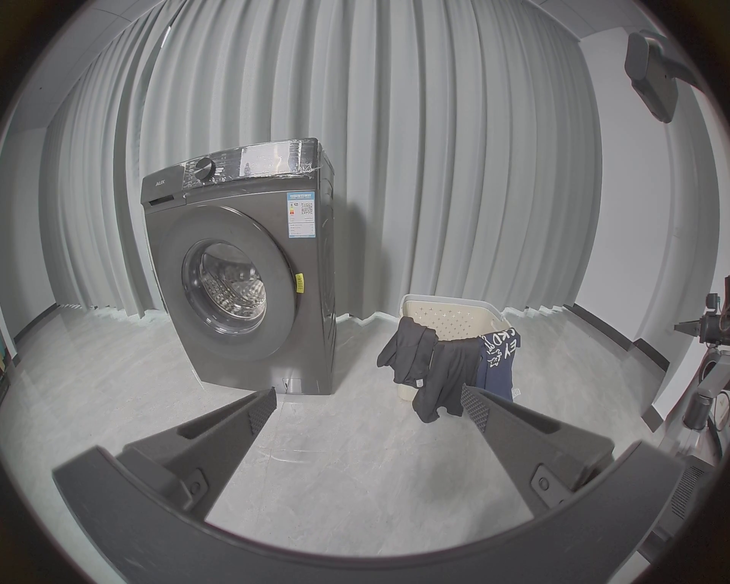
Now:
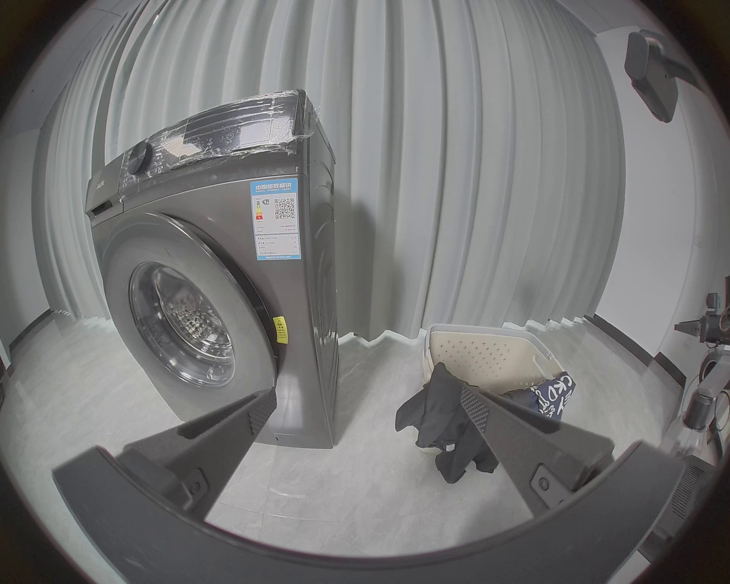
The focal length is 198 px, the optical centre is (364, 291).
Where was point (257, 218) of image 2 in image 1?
[290, 213]
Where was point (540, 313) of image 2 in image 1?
[517, 300]
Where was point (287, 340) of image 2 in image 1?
[303, 290]
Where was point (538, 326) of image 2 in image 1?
[516, 312]
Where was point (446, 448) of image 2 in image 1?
[417, 384]
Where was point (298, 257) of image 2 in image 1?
[313, 236]
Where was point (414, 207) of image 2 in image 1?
[397, 208]
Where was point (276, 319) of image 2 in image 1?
[297, 275]
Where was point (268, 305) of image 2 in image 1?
[293, 266]
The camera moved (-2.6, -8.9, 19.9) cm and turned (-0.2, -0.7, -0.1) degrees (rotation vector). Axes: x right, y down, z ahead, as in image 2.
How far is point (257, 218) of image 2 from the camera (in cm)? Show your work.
Match in image 1: (290, 213)
Lens distortion: too large to triangulate
Depth ≈ 24.0 cm
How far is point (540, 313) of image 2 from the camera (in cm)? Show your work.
Match in image 1: (517, 300)
Lens distortion: too large to triangulate
Depth ≈ 110.7 cm
